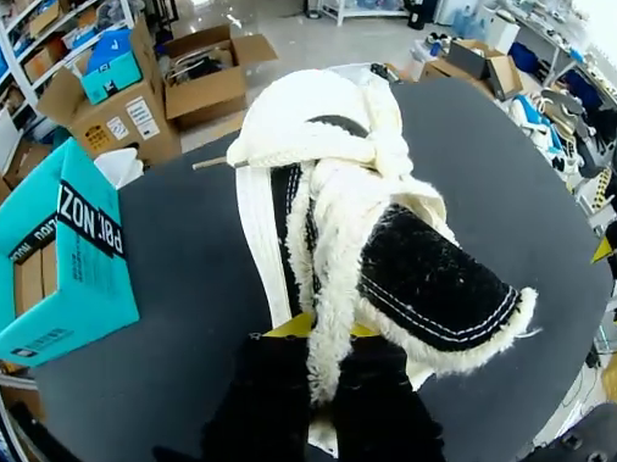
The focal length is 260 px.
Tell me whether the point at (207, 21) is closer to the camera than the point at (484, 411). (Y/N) N
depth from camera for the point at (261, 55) ~1.28 meters
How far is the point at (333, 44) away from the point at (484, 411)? ~2.65 meters
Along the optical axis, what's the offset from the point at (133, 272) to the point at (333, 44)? ~1.66 meters
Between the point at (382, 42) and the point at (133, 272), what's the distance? ~2.80 meters
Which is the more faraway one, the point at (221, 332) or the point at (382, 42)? The point at (382, 42)
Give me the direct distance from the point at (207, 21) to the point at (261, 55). ~1.79 meters
